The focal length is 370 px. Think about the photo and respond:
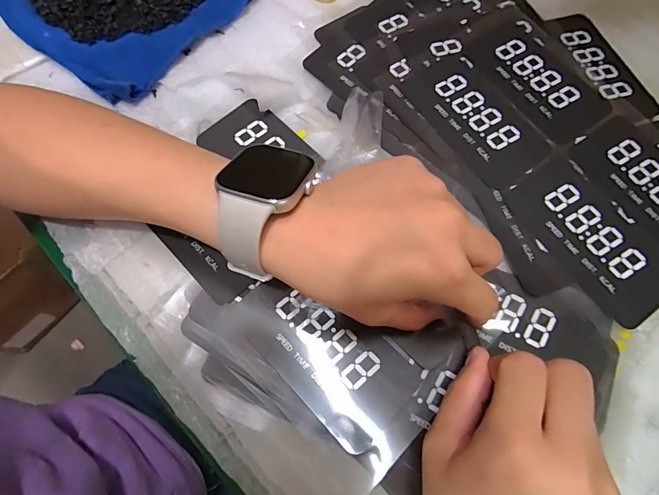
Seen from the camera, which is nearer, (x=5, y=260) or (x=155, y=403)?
(x=155, y=403)

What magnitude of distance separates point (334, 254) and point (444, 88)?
0.635 ft

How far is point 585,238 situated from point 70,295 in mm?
1124

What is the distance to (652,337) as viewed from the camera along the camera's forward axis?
228 mm

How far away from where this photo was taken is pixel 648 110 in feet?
0.917

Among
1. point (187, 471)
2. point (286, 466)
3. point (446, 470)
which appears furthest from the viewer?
point (187, 471)

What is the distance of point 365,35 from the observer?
30.3cm

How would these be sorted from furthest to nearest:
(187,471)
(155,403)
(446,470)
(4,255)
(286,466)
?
(4,255)
(155,403)
(187,471)
(286,466)
(446,470)

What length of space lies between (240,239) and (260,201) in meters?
0.022

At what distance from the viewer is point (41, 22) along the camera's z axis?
0.987 feet

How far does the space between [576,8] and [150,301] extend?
407 millimetres

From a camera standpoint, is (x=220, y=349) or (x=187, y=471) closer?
(x=220, y=349)

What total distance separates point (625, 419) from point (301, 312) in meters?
0.198

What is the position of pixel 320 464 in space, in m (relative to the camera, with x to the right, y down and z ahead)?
(-0.005, 0.120, 0.207)

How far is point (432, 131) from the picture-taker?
0.896 ft

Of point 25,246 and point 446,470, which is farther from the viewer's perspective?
point 25,246

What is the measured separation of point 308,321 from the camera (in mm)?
233

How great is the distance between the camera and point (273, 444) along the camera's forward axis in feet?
0.701

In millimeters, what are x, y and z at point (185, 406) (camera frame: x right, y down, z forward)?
(-87, 96, 226)

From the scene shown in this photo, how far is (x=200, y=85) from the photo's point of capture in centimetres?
29.3

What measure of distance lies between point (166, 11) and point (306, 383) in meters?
0.313

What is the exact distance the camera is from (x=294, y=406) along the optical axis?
0.216 m

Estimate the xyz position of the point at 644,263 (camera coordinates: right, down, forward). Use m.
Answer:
(0.202, 0.010, 0.240)
